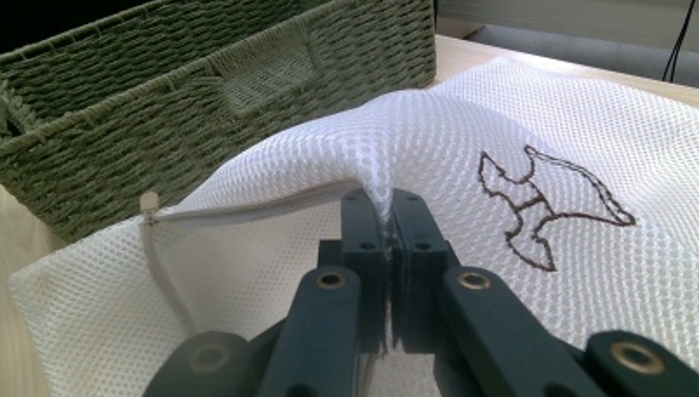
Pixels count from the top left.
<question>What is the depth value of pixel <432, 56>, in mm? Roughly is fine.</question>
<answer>401</answer>
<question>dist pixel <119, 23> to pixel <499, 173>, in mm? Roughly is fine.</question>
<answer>458</answer>
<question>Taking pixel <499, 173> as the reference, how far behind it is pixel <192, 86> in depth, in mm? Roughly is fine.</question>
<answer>96</answer>
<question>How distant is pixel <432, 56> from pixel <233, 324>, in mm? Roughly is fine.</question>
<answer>346</answer>
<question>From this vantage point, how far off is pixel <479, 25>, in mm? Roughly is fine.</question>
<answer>1444</answer>
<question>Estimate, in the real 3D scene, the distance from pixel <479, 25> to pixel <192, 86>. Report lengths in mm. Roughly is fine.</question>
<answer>1445</answer>
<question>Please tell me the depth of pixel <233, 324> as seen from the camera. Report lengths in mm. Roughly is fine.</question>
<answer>156</answer>
